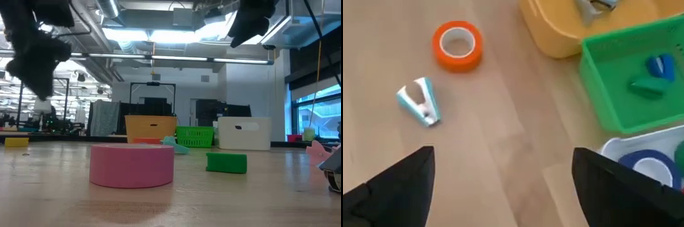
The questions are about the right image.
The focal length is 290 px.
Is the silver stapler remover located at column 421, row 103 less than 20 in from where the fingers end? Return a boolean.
True
